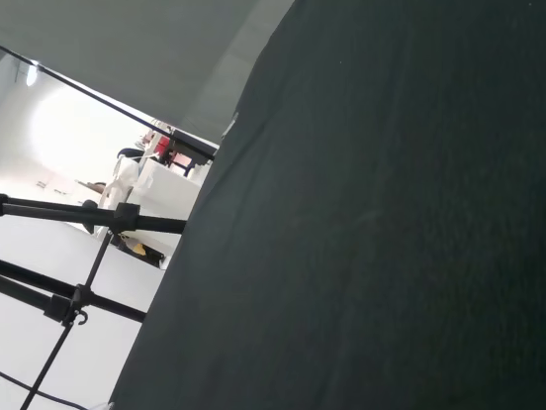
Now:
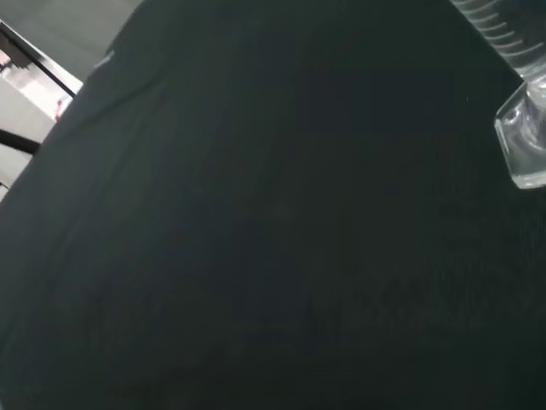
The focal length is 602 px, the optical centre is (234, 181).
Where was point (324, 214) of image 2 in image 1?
[418, 197]
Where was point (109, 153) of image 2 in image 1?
[231, 209]
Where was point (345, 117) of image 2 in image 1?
[432, 75]
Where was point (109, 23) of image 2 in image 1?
hidden
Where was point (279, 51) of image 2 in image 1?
[364, 41]
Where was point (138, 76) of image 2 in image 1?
[253, 126]
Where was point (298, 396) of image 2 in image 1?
out of view
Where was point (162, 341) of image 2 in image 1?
[268, 402]
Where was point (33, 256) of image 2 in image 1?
[175, 332]
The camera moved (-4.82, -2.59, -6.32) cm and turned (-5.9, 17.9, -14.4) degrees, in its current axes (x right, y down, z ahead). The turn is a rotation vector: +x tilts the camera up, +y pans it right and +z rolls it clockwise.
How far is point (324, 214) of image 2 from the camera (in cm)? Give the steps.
In image 1: (418, 197)
Lens distortion: small
Without the rotation = (418, 197) rotated by (5.9, -17.9, 14.4) degrees = (225, 156)
Parallax in x = 225 - 324 = -99 px
Pixels from centre = 225 - 234 = -9 px
Depth = (focal length * move right - pixels from centre * move ahead) / parallax = (602 * (-4.82) - (-9) * (-6.32)) / (-99) = (-2901.64 - 56.88) / (-99) = -2958.52 / (-99) = 29.9 cm
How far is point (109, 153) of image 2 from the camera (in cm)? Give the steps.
In image 1: (231, 209)
Lens distortion: small
Without the rotation = (231, 209) rotated by (5.9, -17.9, 14.4) degrees = (39, 121)
Parallax in x = 39 - 109 = -70 px
Pixels from centre = 39 - 234 = -195 px
Depth = (focal length * move right - pixels from centre * move ahead) / parallax = (602 * (-4.82) - (-195) * (-6.32)) / (-70) = (-2901.64 - 1232.4) / (-70) = -4134.04 / (-70) = 59.1 cm
